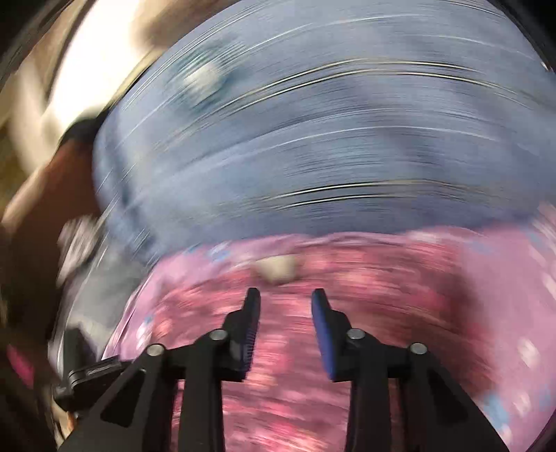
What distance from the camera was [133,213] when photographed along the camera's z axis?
45.3 cm

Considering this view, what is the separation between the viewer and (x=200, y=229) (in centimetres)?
41.2

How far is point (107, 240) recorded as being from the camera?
0.468 m

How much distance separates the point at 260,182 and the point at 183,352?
27.5cm

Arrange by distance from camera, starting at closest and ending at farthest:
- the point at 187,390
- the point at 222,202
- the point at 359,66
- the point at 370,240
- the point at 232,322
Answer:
the point at 187,390
the point at 232,322
the point at 359,66
the point at 370,240
the point at 222,202

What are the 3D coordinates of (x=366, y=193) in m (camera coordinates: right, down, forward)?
(0.108, -0.054, 0.255)

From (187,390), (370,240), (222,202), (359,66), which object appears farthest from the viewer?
(222,202)

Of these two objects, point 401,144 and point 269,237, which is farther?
point 269,237

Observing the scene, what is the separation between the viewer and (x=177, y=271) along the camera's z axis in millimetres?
381

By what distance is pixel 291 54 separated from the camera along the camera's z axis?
19.1 centimetres

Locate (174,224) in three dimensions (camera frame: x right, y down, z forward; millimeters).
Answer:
(-236, -25, 428)

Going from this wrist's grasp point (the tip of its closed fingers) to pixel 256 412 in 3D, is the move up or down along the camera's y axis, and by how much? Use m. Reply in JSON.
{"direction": "down", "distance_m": 0.124}

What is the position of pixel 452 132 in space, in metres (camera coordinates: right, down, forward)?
(0.198, -0.119, 0.167)

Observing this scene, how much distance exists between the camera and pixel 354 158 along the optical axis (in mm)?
239

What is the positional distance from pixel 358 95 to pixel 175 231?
0.431 metres

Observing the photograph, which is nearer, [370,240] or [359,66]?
[359,66]

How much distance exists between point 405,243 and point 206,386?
26.8 cm

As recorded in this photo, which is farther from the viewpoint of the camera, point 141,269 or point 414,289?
point 141,269

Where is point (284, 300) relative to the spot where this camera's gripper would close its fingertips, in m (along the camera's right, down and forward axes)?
(0.002, 0.040, 0.115)

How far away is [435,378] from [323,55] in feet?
0.947

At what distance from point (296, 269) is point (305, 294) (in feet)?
0.127

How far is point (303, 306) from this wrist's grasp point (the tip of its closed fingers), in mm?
108

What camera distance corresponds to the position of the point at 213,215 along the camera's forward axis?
383 millimetres

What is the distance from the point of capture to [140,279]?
0.459 m

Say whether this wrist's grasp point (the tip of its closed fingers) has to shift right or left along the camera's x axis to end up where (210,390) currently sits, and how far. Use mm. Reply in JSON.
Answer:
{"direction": "left", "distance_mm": 22}

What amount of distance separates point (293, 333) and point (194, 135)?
328 millimetres

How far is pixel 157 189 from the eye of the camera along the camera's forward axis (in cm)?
39.4
